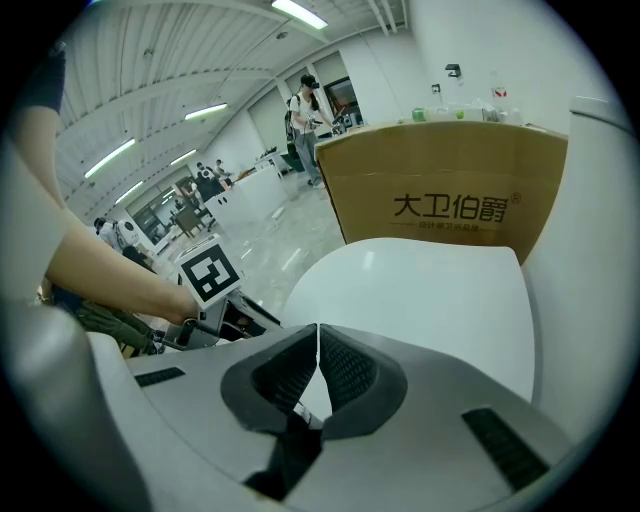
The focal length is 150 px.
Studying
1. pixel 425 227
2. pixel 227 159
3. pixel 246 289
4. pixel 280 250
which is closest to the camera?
pixel 425 227

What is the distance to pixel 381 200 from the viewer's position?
0.445m

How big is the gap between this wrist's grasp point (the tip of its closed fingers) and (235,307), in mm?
126

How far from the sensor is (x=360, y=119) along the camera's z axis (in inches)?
106.64

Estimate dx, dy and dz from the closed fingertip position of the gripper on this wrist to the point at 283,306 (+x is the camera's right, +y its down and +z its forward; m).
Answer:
(-0.208, 0.262, 0.726)

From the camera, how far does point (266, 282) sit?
3.369 ft

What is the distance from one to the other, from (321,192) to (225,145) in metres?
4.708

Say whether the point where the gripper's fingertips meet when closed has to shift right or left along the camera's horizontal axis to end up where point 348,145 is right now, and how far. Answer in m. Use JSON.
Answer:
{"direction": "right", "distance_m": 0.085}

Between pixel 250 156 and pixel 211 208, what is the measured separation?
9.575ft

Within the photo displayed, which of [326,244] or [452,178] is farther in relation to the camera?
[326,244]

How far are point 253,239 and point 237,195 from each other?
2.344 feet

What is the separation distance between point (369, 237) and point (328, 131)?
4.047m

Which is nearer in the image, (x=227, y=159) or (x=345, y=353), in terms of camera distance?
(x=345, y=353)

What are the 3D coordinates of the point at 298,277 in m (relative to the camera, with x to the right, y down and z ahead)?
(-0.141, 0.162, 0.951)

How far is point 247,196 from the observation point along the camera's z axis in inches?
68.62

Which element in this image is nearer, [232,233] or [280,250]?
[280,250]

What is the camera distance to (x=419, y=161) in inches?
12.20

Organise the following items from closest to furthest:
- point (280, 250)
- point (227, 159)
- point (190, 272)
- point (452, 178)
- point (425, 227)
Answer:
1. point (190, 272)
2. point (452, 178)
3. point (425, 227)
4. point (280, 250)
5. point (227, 159)

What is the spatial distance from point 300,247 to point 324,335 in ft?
3.626

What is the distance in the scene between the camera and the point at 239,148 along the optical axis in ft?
12.982

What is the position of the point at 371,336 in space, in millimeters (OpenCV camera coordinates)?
(30, 49, 79)

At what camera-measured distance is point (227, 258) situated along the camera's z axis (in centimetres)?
16.1

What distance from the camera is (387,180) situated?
392 millimetres

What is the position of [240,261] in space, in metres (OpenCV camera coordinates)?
(-0.783, 0.090, 1.371)

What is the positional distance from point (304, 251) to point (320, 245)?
13.1 centimetres

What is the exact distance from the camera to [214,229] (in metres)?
2.639

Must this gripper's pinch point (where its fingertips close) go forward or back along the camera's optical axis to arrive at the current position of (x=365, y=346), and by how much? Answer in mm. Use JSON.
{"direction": "back", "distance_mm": 37}
